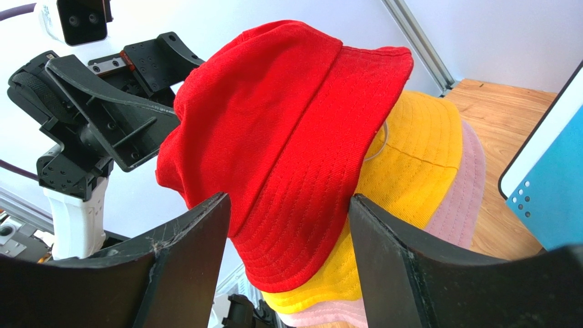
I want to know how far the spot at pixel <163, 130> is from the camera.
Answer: 22.8 cm
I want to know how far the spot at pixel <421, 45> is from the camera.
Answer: 77.7 cm
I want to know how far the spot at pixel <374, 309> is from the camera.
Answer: 10.2 cm
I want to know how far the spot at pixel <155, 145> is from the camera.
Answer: 23.8 cm
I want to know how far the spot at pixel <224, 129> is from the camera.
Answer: 17.0 cm
